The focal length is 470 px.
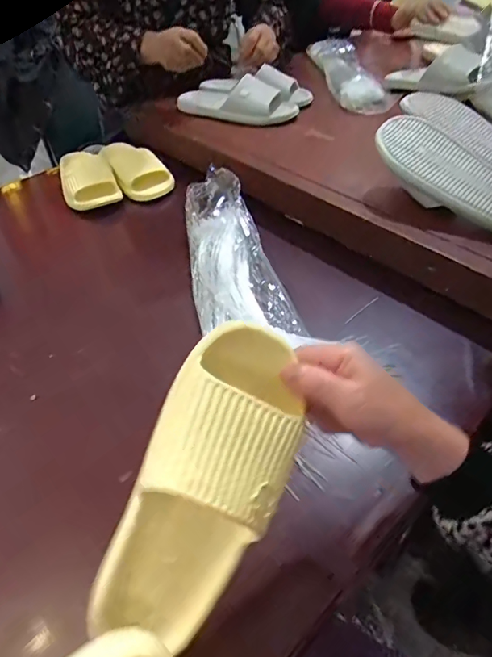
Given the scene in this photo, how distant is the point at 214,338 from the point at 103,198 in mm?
665

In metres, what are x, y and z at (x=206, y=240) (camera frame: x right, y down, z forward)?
(-0.066, -0.145, 0.771)

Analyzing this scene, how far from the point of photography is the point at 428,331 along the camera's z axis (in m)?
0.678

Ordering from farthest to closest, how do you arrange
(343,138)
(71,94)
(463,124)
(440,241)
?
1. (71,94)
2. (343,138)
3. (463,124)
4. (440,241)

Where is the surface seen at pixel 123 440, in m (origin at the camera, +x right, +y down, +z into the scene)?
(-0.147, 0.134, 0.560)

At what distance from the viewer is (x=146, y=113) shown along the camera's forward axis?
3.762 feet

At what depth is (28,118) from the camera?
5.364ft

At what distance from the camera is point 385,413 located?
1.114 feet

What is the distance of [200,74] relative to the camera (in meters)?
1.166

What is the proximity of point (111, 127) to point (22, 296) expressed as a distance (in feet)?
2.176

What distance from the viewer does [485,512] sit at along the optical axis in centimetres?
35.1

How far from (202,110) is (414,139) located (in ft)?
1.635

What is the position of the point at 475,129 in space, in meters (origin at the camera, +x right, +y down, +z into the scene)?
(0.366, -0.317, 0.742)

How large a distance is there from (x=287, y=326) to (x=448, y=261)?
235mm

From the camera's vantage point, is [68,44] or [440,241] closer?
[440,241]

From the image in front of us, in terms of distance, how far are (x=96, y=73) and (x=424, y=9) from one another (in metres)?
0.749

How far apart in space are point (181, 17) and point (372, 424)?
42.44 inches

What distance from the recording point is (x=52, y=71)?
4.943 feet

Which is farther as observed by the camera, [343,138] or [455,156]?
[343,138]

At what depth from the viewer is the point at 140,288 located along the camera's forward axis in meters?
0.735

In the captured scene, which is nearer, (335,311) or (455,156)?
(455,156)

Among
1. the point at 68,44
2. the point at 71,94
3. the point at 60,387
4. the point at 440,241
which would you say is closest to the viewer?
the point at 60,387

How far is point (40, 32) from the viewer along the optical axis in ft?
4.714
